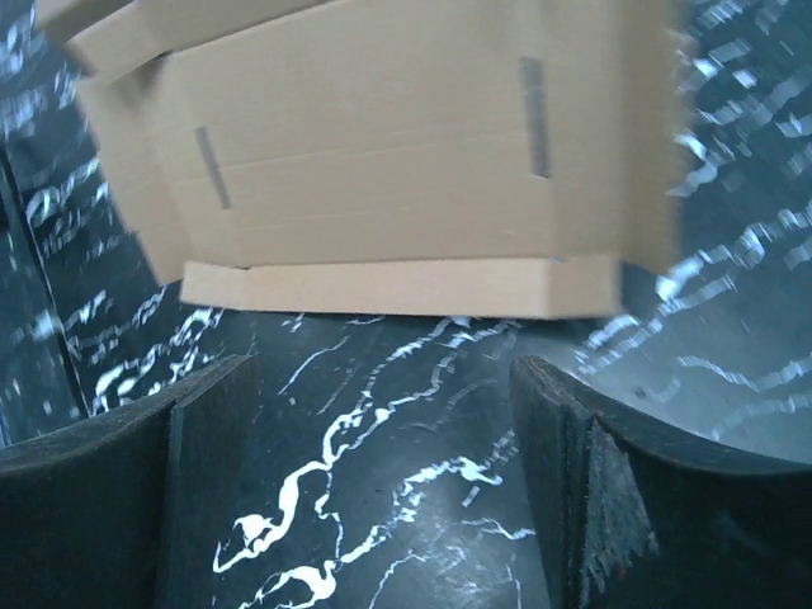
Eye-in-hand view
Which way should the end effector shift to line up with the plain brown corrugated-cardboard paper box @ [421, 157], left or right?
right
Along the direction of approach, how far does the plain brown corrugated-cardboard paper box @ [421, 157] lie ahead of the tips?
12.6 cm
